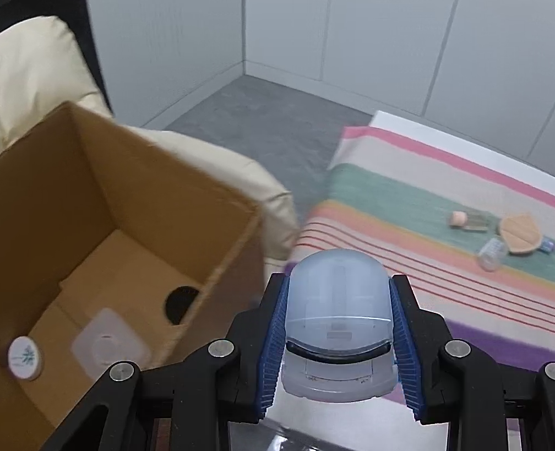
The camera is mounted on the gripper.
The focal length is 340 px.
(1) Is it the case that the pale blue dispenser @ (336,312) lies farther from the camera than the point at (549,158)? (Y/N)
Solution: N
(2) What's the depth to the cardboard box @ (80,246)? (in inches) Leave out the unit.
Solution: 16
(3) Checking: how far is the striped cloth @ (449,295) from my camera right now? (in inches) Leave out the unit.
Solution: 14
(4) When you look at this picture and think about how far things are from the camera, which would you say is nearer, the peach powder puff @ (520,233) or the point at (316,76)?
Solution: peach powder puff @ (520,233)
